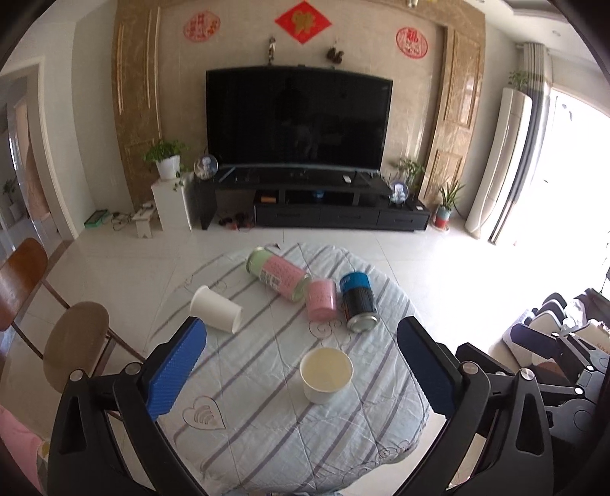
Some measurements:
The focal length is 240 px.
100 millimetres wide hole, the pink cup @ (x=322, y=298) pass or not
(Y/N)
Y
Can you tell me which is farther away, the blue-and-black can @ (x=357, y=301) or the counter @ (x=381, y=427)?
The blue-and-black can
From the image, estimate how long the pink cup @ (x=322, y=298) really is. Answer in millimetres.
90 millimetres
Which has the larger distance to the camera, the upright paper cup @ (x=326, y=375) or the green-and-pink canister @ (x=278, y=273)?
The green-and-pink canister
